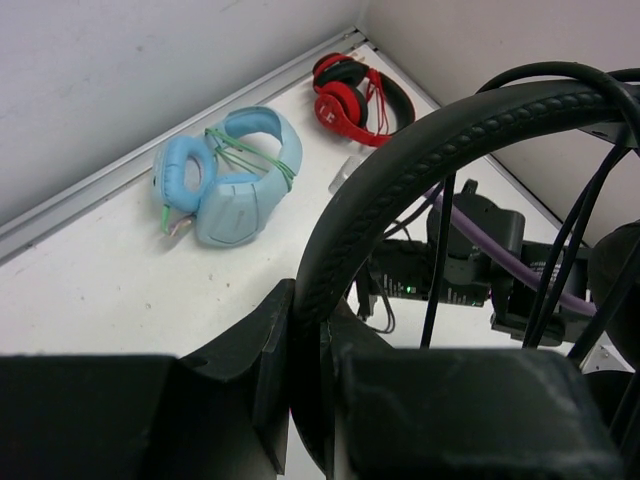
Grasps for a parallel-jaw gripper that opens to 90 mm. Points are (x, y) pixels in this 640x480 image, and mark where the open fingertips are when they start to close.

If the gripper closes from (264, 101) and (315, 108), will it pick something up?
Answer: No

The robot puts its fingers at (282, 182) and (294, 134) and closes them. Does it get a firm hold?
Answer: No

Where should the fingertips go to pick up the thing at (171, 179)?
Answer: [[259, 159], [316, 156]]

